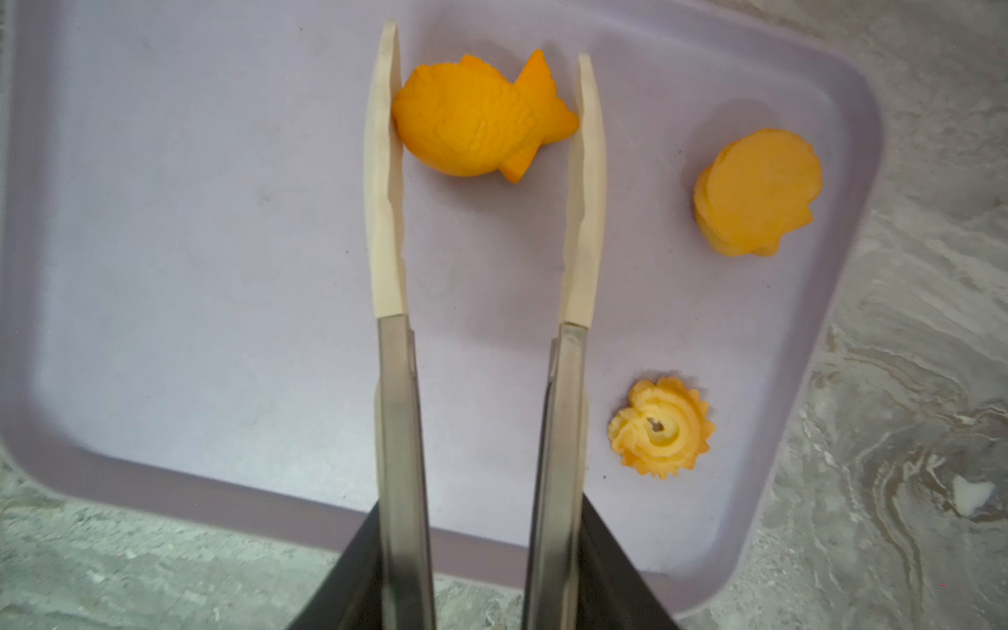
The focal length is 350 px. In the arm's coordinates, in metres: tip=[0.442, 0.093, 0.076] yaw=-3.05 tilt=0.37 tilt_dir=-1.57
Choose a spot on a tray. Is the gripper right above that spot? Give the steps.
Tray: at (190, 342)
Spot straight below the gripper: (492, 425)
Offset right in the image ≈ -0.122 m
Offset up in the image ≈ 0.033 m
Image right, in the arm's axes = (cos(yaw), sin(yaw)) = (cos(-3.05), sin(-3.05)) = (-0.996, -0.091)
Image up, in the arm's axes = (-sin(yaw), cos(yaw)) = (0.091, -0.996)
Move = offset right × image right + offset up × image up = -0.122 × (-0.996, -0.091) + 0.033 × (0.091, -0.996) = (0.125, -0.022) m
Goal = tip + move = (0.442, 0.093) + (0.125, -0.022) = (0.567, 0.071) m
Length of the move = √(0.125² + (-0.022)²) = 0.127 m
Lined up (within 0.02 m)? 0.127 ≥ 0.02, so no
